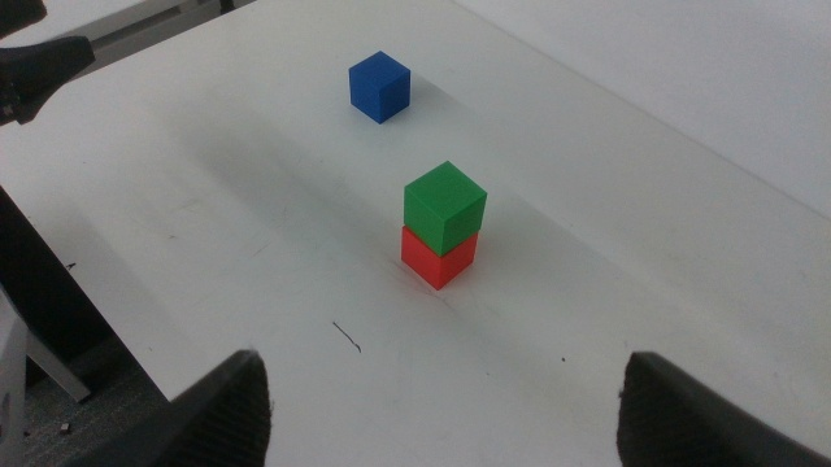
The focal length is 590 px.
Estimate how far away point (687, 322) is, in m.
0.547
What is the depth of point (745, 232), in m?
0.612
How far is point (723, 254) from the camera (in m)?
0.594
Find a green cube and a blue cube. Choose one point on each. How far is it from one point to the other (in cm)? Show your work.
Green cube: at (446, 196), depth ≈ 48.1 cm
Blue cube: at (379, 75), depth ≈ 64.7 cm
Difference across the image ≈ 15.7 cm
Depth difference = 64.7 − 48.1 = 16.6 cm
Total distance = √(difference across the image² + depth difference²) = √(15.7² + 16.6²) = 22.8 cm
